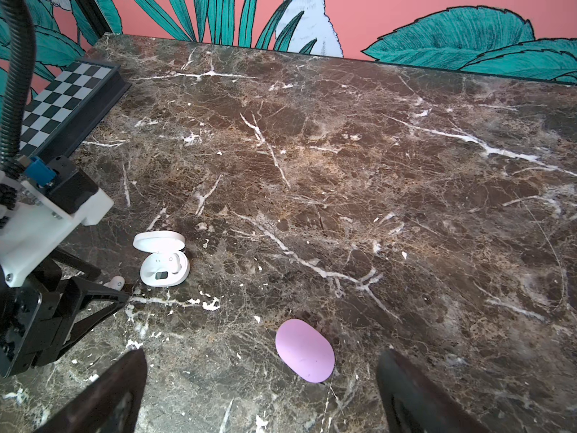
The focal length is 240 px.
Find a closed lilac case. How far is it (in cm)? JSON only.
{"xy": [305, 350], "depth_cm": 23.1}
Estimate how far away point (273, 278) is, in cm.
29.1
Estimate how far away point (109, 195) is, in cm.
38.2
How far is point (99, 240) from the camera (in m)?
0.347
